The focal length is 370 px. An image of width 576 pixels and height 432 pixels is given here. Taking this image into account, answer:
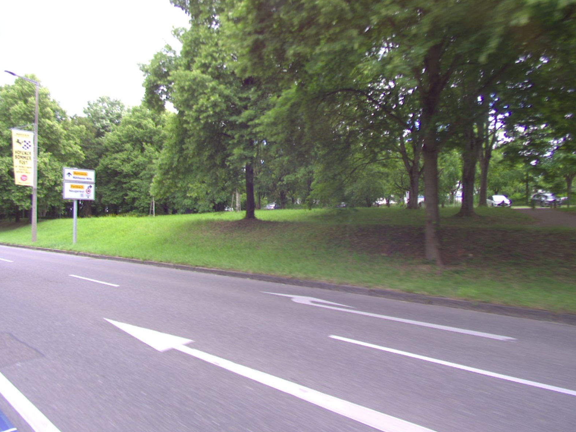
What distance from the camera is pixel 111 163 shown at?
51.1m

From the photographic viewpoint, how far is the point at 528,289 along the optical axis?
22.8 ft

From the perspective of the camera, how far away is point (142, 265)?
1249 centimetres

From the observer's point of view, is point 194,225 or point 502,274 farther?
point 194,225

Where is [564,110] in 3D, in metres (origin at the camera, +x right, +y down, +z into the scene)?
(7.14, -2.65, 9.85)

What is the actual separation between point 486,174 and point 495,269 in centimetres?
5874

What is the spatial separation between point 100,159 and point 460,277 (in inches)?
2147

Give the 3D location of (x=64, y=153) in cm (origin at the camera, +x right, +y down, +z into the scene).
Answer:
(-2796, -755, 4440)

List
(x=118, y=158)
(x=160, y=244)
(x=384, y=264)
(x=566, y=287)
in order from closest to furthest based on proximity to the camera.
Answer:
(x=566, y=287), (x=384, y=264), (x=160, y=244), (x=118, y=158)

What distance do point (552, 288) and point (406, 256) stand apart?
4.00m

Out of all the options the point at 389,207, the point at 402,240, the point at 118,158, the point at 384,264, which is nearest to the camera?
the point at 384,264

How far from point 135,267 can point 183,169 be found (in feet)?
32.3

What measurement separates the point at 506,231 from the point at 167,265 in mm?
10771

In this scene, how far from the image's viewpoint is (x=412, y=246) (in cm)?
1174

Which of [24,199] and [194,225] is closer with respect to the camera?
[194,225]

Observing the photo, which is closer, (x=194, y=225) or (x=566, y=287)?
(x=566, y=287)

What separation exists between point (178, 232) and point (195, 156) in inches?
177

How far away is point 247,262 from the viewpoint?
1131cm

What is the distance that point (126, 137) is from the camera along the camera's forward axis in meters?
52.4

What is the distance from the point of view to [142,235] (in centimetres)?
2057

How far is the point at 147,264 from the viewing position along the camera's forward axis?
12.8m

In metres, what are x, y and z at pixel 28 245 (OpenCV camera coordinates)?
(-16.40, 1.80, 22.35)

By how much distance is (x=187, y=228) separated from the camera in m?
20.3
